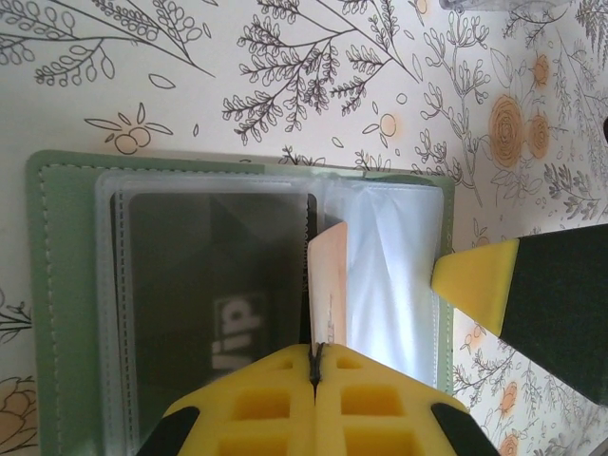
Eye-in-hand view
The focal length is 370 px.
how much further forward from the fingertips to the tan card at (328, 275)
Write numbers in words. Two centimetres.
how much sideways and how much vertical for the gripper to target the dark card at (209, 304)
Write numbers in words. Left three centimetres; up one centimetre.
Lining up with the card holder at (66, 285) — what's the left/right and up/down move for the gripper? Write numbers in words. Left six centimetres; up two centimetres.
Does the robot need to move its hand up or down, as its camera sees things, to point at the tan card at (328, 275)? Up.
